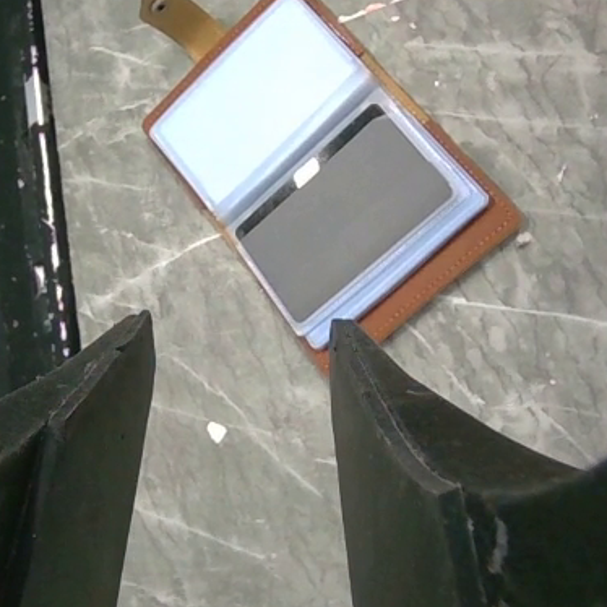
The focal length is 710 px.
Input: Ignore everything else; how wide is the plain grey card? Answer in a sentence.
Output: My estimate is 4 centimeters.
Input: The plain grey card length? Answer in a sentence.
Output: It's about 8 centimeters long.
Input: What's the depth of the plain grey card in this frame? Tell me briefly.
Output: Close to 29 centimeters.
